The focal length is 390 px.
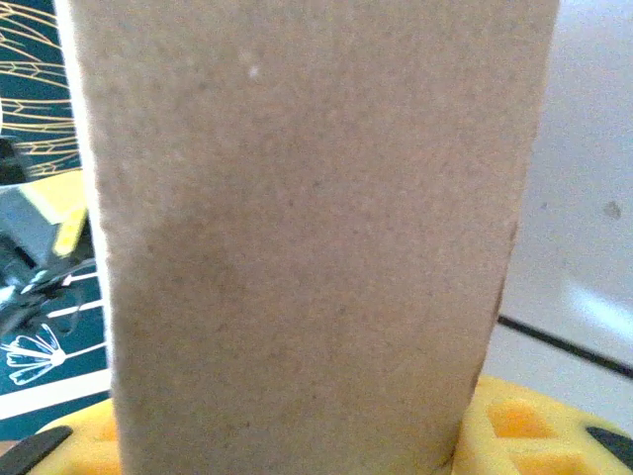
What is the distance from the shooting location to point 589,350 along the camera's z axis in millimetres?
108

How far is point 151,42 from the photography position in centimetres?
4.1

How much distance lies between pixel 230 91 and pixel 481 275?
46 mm

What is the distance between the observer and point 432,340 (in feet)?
0.20

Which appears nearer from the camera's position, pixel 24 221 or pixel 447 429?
pixel 447 429

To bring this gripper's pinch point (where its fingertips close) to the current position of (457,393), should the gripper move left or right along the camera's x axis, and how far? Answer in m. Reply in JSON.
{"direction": "right", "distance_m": 0.022}

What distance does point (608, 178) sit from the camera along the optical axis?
97 millimetres

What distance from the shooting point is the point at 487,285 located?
63mm

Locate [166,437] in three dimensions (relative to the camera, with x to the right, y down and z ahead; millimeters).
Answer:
(-21, 28, 55)

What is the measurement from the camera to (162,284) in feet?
0.16

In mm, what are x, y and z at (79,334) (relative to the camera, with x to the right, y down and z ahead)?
(-427, 168, 699)

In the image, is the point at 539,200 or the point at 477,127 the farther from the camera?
the point at 539,200

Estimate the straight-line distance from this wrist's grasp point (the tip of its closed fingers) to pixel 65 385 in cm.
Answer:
78.9

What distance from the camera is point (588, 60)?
0.10m

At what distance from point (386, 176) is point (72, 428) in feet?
0.21

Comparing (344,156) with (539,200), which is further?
(539,200)

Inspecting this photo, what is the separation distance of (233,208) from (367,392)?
0.118ft

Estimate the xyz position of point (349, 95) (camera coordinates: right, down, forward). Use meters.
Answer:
(0.004, -0.018, 0.048)

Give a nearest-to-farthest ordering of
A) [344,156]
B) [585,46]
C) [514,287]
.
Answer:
[344,156] < [585,46] < [514,287]

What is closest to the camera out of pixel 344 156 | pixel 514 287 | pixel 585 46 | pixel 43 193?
pixel 344 156

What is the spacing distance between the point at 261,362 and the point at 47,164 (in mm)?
757

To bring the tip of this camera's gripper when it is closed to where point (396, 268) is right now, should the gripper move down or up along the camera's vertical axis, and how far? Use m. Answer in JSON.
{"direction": "up", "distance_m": 0.030}

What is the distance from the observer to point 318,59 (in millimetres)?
46

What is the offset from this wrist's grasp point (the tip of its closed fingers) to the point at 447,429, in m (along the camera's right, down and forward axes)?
(0.019, -0.004, -0.030)

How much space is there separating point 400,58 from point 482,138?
1.7cm

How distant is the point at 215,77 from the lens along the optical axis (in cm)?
4.4

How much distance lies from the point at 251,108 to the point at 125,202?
0.72 inches
